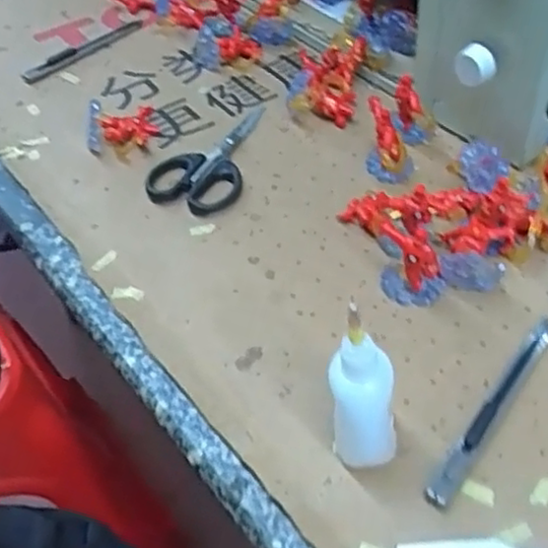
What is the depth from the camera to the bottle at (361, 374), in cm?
30.7
